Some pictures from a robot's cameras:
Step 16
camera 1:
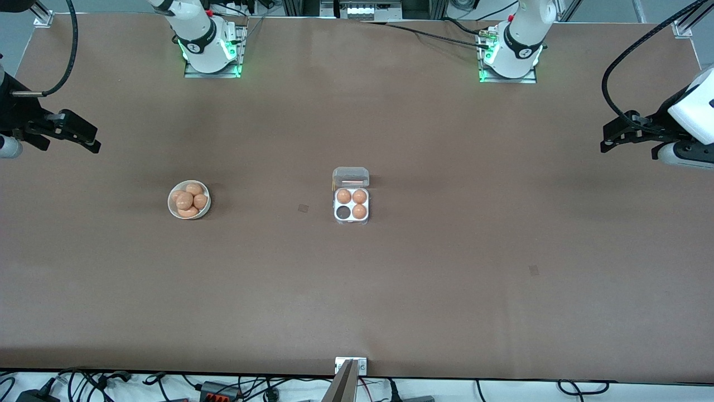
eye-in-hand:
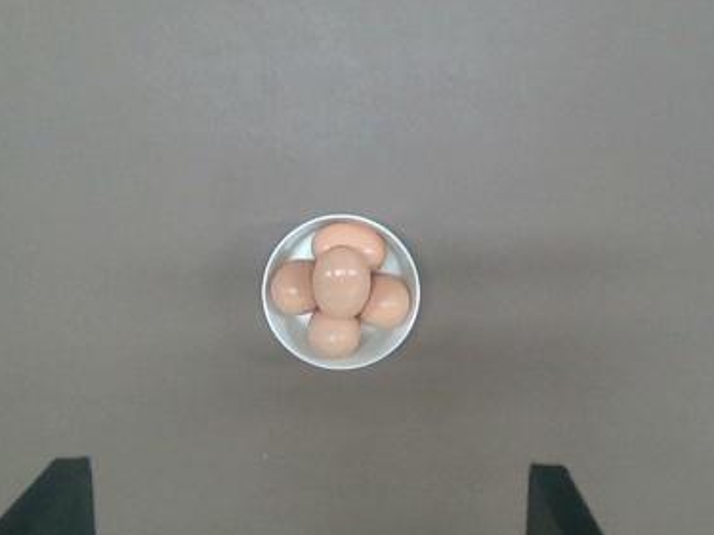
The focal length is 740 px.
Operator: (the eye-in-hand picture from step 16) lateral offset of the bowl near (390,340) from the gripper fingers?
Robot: 3.4 centimeters right
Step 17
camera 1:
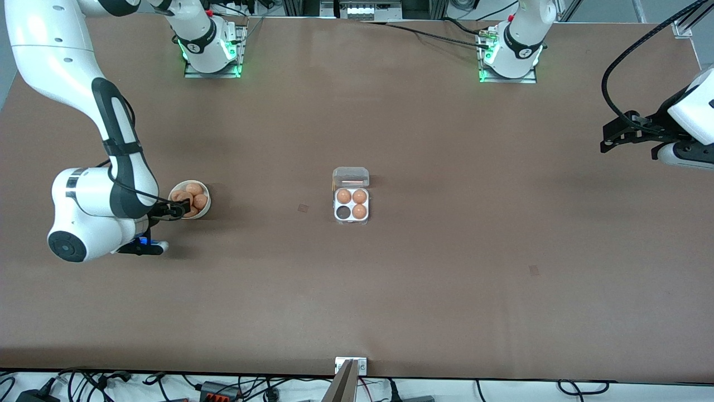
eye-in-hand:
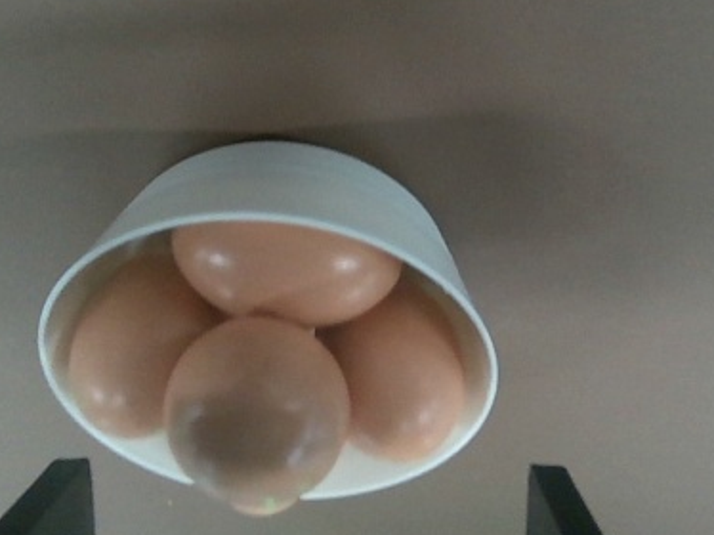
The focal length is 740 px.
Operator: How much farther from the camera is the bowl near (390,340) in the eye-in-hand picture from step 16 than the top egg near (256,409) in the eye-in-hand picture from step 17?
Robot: 40.5 centimeters
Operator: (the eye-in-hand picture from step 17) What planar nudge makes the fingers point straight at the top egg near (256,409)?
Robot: 1.3 centimeters left, then 1.6 centimeters up
